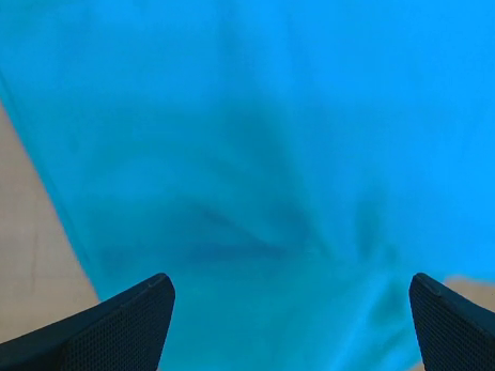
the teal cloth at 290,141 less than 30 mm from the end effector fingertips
no
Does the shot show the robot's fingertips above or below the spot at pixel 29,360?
above
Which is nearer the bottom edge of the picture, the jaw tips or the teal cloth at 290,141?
the jaw tips
